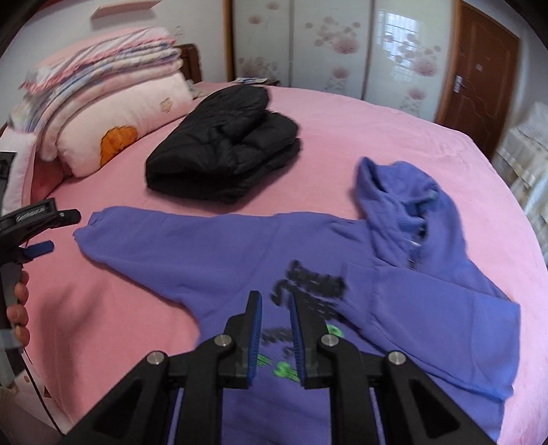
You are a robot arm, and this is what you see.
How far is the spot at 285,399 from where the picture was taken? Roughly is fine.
180 mm
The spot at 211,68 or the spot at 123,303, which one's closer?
The spot at 123,303
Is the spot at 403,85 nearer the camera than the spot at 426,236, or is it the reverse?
The spot at 426,236
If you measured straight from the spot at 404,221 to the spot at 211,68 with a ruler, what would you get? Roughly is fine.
2051 mm
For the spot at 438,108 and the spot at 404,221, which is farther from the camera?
The spot at 438,108
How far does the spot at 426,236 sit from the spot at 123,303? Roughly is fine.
487 mm
